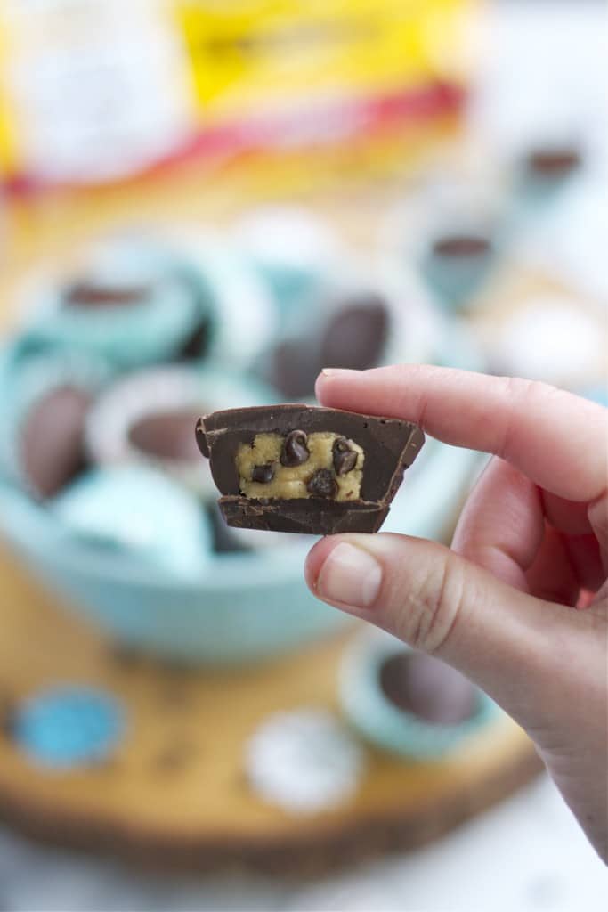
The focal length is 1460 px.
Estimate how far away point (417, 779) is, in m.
0.28
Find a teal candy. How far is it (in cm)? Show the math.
Pixel: (129, 321)
Opposite edges: (29, 332), (200, 297)
Apparent size = sqrt((200 - 29)**2 + (332 - 297)**2) = 175 px
True size ~ 4.1 cm
Distance = focal length * true size / apparent size = 1460 * 4.1 / 175 = 34.2 cm
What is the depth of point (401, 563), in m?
0.21
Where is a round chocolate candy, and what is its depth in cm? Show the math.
Pixel: (165, 419)
Opposite edges: (86, 443), (272, 392)
Apparent size = sqrt((272 - 86)**2 + (443 - 392)**2) = 193 px
True size ~ 4.1 cm
Distance = focal length * true size / apparent size = 1460 * 4.1 / 193 = 31.0 cm
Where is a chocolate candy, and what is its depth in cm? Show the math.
Pixel: (314, 480)
Opposite edges: (203, 454), (402, 470)
Apparent size = sqrt((402 - 203)**2 + (470 - 454)**2) = 200 px
True size ~ 3.0 cm
Distance = focal length * true size / apparent size = 1460 * 3.0 / 200 = 21.9 cm
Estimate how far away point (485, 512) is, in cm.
23.7
